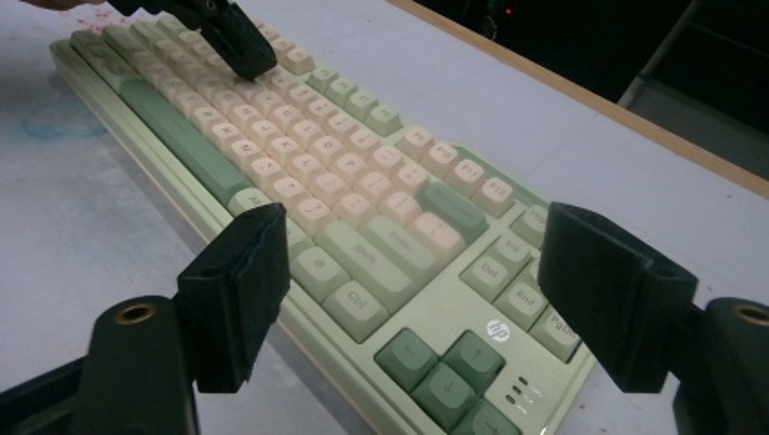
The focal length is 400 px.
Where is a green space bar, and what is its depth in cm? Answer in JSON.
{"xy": [216, 174], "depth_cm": 19.5}
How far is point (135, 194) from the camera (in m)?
0.213
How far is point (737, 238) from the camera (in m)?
0.295
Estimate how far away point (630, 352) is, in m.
0.071
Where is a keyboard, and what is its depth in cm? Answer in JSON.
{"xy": [419, 318], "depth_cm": 16.6}
